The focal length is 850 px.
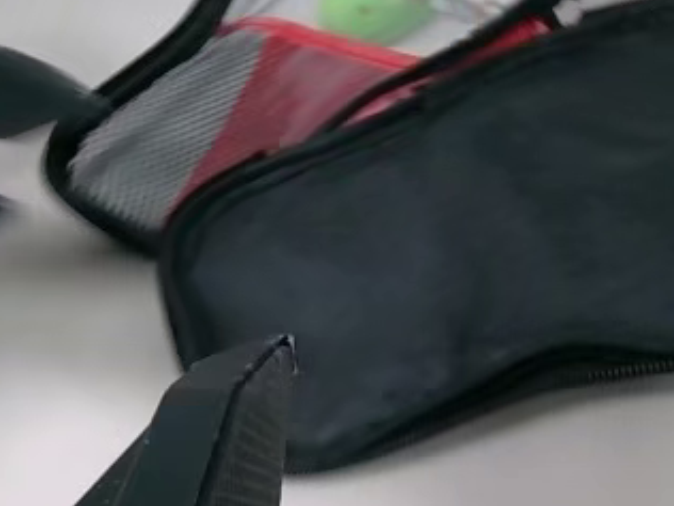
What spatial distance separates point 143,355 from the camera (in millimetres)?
263

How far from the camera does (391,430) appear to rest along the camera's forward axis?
21.2 cm

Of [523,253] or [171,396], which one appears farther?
[523,253]

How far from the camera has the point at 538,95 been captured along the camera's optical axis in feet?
0.932

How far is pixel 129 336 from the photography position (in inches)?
10.65

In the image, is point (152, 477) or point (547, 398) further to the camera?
point (547, 398)

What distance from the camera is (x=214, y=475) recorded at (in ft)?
0.229

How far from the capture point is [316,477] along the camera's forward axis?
0.214 meters

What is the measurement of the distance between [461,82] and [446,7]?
0.080 metres

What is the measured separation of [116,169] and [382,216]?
11.7 cm

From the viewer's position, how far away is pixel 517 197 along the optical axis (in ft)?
0.839

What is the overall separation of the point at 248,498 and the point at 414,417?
0.452ft

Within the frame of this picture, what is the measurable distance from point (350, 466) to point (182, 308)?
0.077m

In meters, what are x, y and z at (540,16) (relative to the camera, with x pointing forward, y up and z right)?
(0.319, 0.090, 0.078)

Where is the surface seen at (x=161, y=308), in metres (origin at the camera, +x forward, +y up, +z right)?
(0.263, -0.017, -0.054)

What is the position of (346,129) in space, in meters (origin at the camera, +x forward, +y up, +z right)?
(0.291, 0.042, 0.004)

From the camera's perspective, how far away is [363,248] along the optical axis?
259 mm

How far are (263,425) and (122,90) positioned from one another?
0.292 meters

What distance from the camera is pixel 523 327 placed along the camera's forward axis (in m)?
0.220

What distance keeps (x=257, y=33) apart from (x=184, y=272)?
0.441 feet
